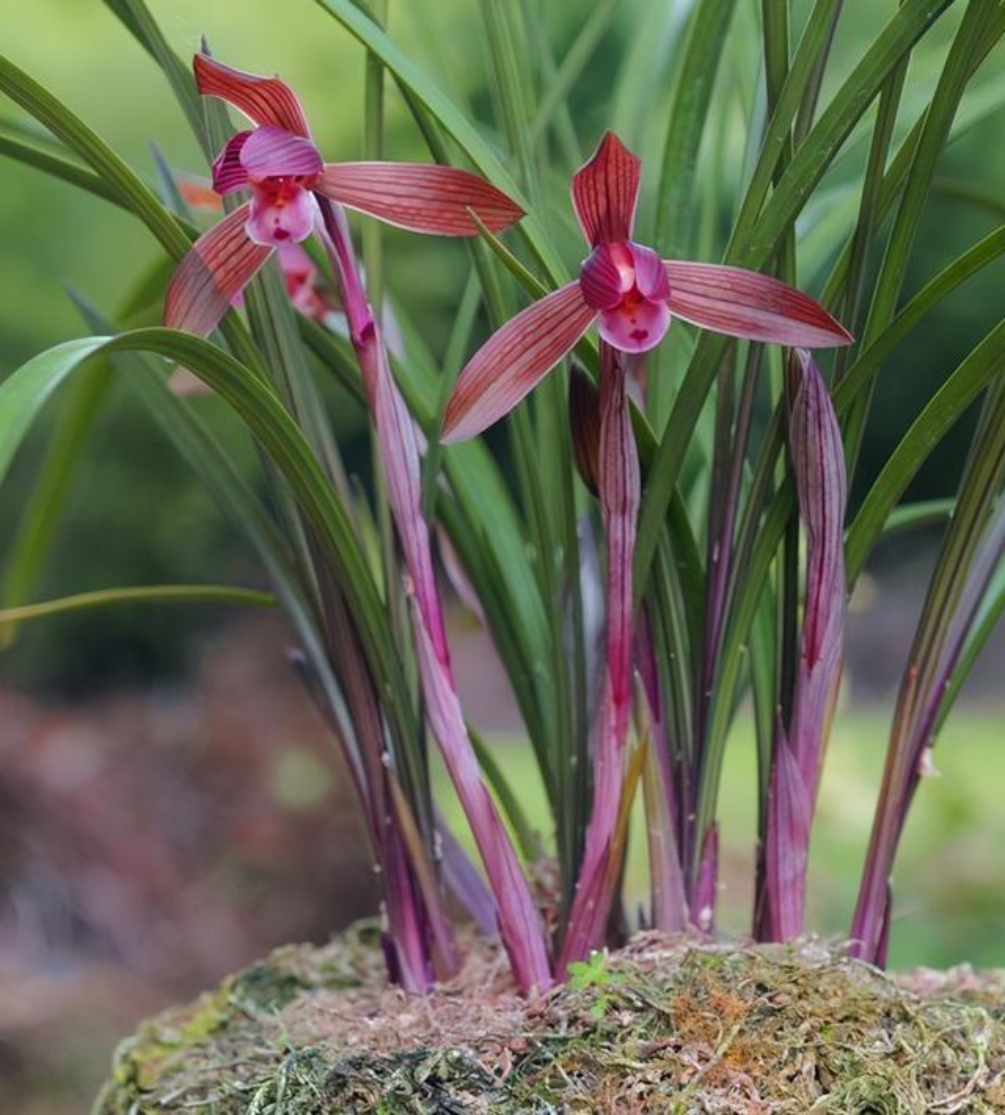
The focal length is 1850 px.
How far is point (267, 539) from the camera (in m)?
0.38
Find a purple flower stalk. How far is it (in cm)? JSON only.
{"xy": [215, 288], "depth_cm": 31.2}
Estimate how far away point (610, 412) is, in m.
0.32
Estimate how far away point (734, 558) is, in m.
0.35
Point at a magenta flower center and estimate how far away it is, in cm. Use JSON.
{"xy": [627, 294], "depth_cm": 29.9}
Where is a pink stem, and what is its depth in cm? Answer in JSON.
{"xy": [432, 619], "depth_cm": 33.6}
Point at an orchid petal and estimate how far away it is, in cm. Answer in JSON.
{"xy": [420, 197], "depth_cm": 30.5}
